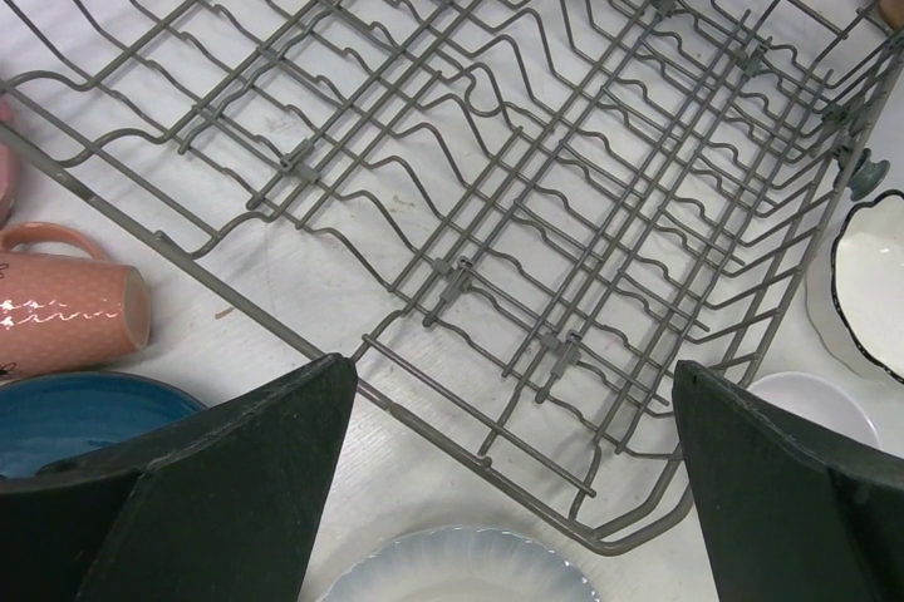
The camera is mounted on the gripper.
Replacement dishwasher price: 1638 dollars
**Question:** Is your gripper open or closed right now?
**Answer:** It is open.

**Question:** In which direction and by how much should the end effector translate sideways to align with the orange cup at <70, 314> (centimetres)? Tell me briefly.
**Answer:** 22.0 cm left.

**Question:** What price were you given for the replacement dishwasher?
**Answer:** 1638 dollars

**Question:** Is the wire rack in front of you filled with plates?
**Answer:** No, the wire rack is empty.

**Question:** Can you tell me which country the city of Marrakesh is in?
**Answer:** Marrakesh is in Morocco.

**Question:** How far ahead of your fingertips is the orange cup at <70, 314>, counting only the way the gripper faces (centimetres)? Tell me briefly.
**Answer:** The orange cup at <70, 314>: 7.9 cm.

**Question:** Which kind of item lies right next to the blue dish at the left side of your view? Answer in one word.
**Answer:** Mug

